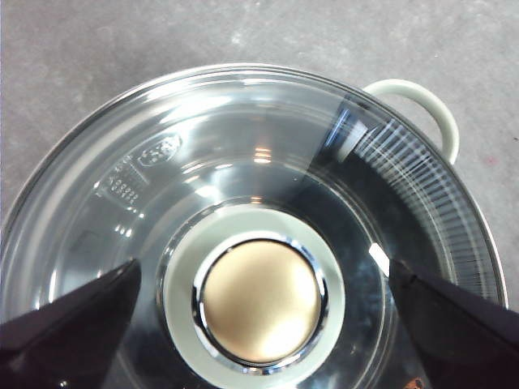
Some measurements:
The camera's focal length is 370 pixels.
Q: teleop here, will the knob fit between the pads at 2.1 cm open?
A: Nope.
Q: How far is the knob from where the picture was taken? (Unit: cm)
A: 12.9 cm.
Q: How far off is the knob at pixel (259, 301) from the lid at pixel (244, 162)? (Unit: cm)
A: 10.7 cm.
